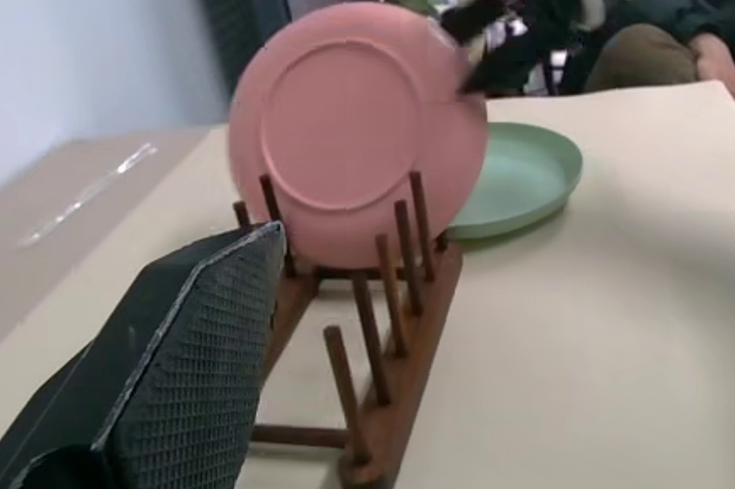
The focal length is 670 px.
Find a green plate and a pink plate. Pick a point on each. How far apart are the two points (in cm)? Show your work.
Green plate: pixel (532, 170), depth ≈ 58.7 cm
Pink plate: pixel (347, 106), depth ≈ 44.6 cm
Difference across the image ≈ 14.5 cm
Depth difference = 58.7 - 44.6 = 14.1 cm
Straight-line distance = √(difference across the image² + depth difference²) = √(14.5² + 14.1²) = 20.2 cm
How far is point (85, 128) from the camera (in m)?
0.906
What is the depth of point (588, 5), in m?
0.435
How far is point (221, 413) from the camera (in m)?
0.077
